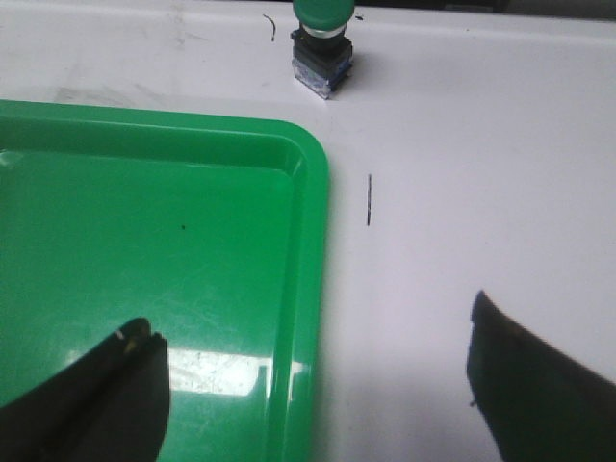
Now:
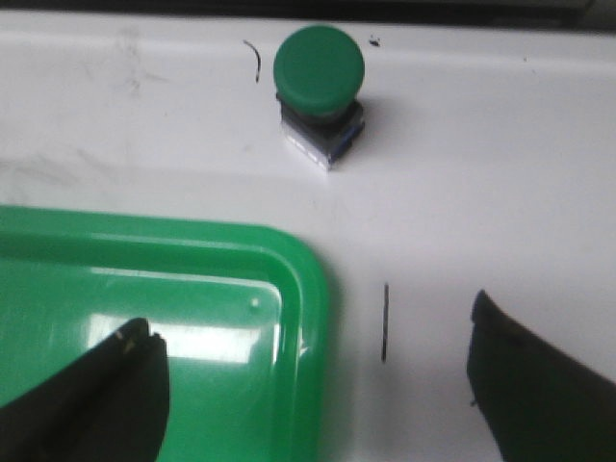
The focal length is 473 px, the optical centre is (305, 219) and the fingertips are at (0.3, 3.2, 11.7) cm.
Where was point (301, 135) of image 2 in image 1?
[307, 65]
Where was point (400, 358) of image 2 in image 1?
[381, 224]
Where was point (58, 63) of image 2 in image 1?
[121, 26]
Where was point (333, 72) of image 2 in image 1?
[334, 5]
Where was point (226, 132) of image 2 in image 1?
[249, 74]
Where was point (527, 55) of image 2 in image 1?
[470, 27]
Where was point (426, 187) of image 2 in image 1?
[400, 111]
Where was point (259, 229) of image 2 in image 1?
[276, 122]
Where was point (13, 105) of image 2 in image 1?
[85, 53]
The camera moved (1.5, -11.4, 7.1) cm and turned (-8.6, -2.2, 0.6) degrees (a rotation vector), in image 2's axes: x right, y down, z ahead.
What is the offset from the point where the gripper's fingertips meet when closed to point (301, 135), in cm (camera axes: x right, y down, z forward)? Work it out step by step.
Same point in image 1: (307, 65)
Lens distortion: small
With the camera's turn undone = (307, 65) rotated by (8.6, 2.2, -0.6) degrees = (324, -19)
Shift in y = -19 - 135 = -154 px
Pixels from centre = -19 - 219 = -238 px
Depth = (focal length * move down - pixels from centre * move ahead) / shift = (473 * (-11.4) - (-238) * 7.1) / (-154) = (-5392.2 - (-1689.8)) / (-154) = -3702.4 / (-154) = 24.0 cm
Right of the camera = (x - centre x) * depth / focal length = (301 - 305) * 24.0 / 473 = -0.2 cm
Down from the camera = (y - centre y) * depth / focal length = (135 - 219) * 24.0 / 473 = -4.3 cm
From the fingertips = (right, down, depth) - fingertips = (-0.2, -4.3, 24.0) - (0.3, 3.2, 11.7) = (-0.5, -7.5, 12.3) cm
Between the fingers? no
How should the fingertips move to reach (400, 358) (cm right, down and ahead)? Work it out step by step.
Same point in image 1: (381, 224)
Lens distortion: small
With the camera's turn undone = (381, 224) rotated by (8.6, 2.2, -0.6) degrees = (400, 151)
Shift in y = 151 - 358 = -207 px
Pixels from centre = 151 - 219 = -68 px
Depth = (focal length * move down - pixels from centre * move ahead) / shift = (473 * (-11.4) - (-68) * 7.1) / (-207) = (-5392.2 - (-482.8)) / (-207) = -4909.4 / (-207) = 23.7 cm
Right of the camera = (x - centre x) * depth / focal length = (400 - 305) * 23.7 / 473 = 4.8 cm
Down from the camera = (y - centre y) * depth / focal length = (358 - 219) * 23.7 / 473 = 7.0 cm
From the fingertips = (right, down, depth) - fingertips = (4.8, 7.0, 23.7) - (0.3, 3.2, 11.7) = (4.5, 3.8, 12.0) cm
Between the fingers? no
